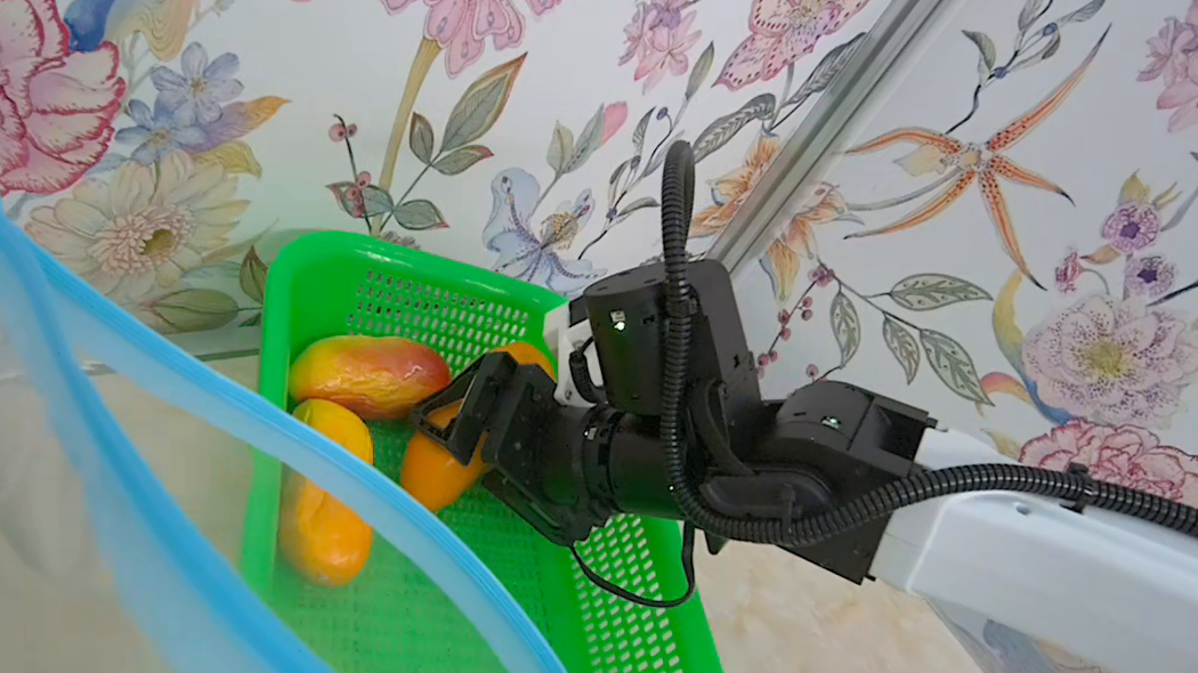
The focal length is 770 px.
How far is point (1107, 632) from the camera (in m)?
0.29
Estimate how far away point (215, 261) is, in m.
0.53
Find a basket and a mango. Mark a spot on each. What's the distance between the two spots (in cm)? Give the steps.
Basket: pixel (639, 669), depth ≈ 46.7 cm
Mango: pixel (380, 378), depth ≈ 49.6 cm
Gap in the image plane ≈ 23.2 cm
Depth gap = 49.6 - 46.7 = 2.9 cm
Straight-line distance = √(gap in the image plane² + depth gap²) = √(23.2² + 2.9²) = 23.4 cm
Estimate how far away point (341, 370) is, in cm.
48.5
